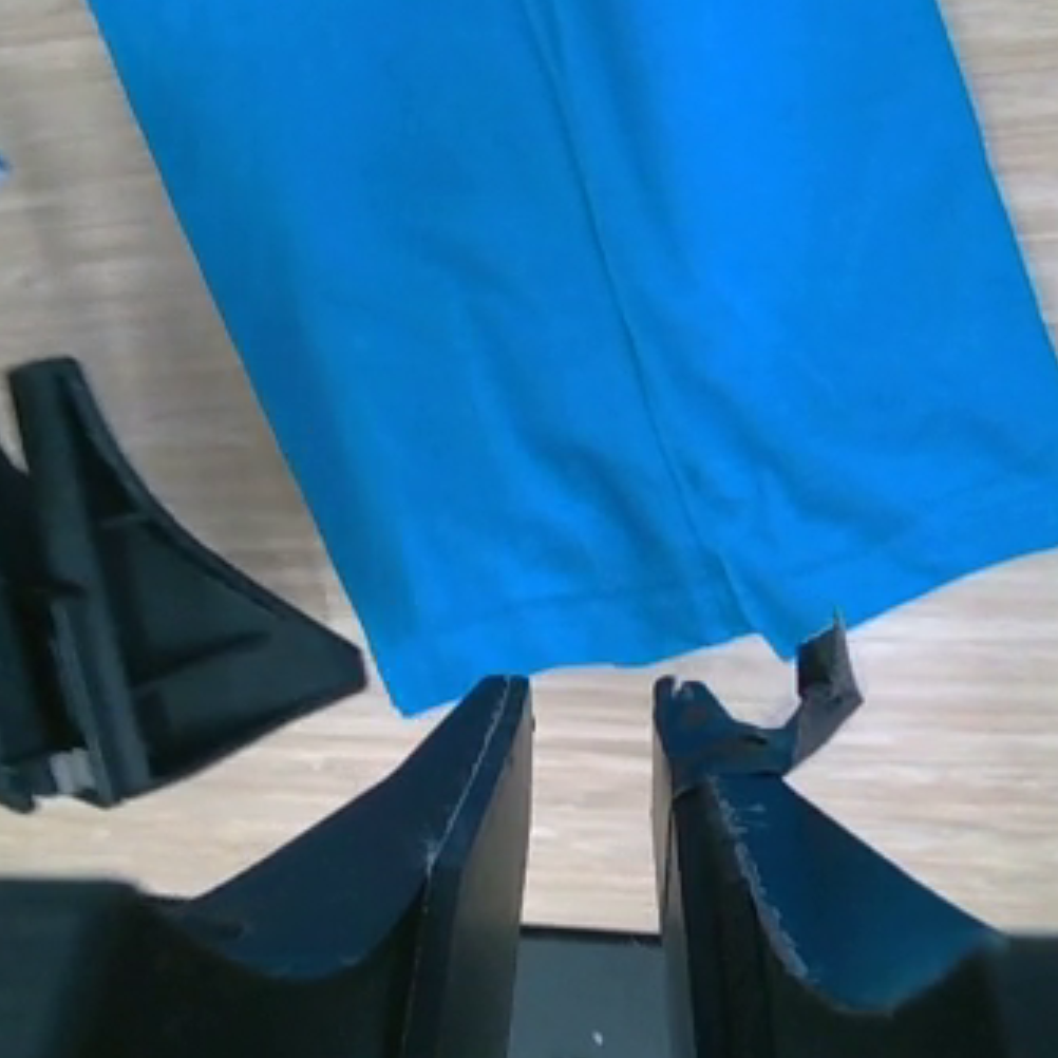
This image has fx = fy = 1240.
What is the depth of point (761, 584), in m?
0.343
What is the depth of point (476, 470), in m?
0.357
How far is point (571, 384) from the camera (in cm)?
34.4
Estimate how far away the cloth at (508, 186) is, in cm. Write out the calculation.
Real size ≈ 21.2 cm
Endpoints: (211, 288), (946, 37)
Size in the image = √((946 − 211)² + (288 − 37)²) = 777 px
Depth = focal length × real size ÷ size in the image = 1240 × 21.2 ÷ 777 = 33.8 cm
